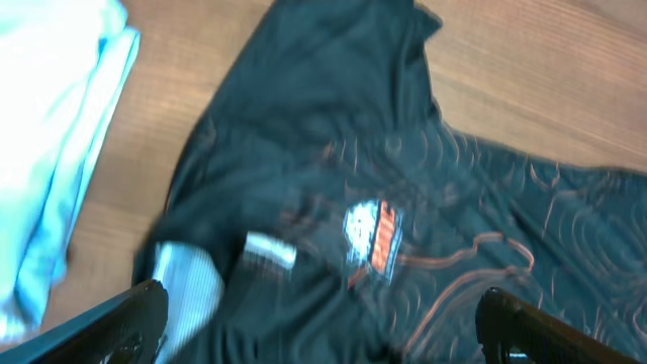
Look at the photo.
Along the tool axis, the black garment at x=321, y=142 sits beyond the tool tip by 21.6 centimeters.
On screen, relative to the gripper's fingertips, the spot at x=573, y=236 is higher.
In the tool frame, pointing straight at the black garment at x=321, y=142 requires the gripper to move down.
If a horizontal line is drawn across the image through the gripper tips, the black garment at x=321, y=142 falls above it.
